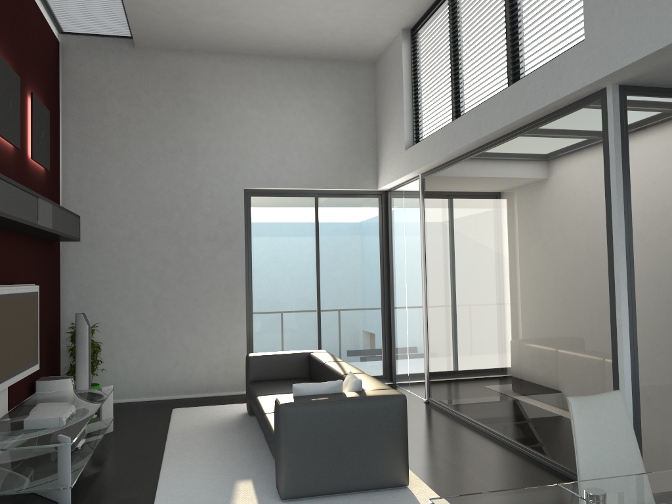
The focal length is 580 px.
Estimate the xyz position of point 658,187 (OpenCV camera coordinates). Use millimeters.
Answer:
(2107, -422, 3802)

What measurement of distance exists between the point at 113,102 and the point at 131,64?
54cm

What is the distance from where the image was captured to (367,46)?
7614 mm

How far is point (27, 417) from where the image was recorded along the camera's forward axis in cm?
470

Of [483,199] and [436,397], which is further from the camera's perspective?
[436,397]

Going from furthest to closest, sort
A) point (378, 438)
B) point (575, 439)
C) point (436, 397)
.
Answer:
point (436, 397), point (378, 438), point (575, 439)

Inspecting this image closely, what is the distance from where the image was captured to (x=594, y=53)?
3.68 meters

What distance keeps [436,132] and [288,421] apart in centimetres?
353

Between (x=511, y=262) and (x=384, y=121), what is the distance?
11.3 ft

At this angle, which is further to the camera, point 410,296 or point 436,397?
point 410,296

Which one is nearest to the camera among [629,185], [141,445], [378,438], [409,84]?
[629,185]

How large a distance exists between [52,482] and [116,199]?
4100 mm

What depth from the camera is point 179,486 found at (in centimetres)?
422

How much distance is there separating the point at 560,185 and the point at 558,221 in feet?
0.87

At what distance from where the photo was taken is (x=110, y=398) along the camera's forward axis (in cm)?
583

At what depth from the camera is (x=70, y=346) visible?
7.13 metres

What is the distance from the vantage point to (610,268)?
3783mm

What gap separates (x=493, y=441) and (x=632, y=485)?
324 cm

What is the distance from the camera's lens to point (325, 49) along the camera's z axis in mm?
7688

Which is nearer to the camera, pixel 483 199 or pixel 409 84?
pixel 483 199

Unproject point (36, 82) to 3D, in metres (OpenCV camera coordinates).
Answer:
(-3.18, -1.80, 6.18)

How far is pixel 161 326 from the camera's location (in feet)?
24.2

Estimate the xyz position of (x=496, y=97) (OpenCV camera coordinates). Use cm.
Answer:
(135, -130, 489)
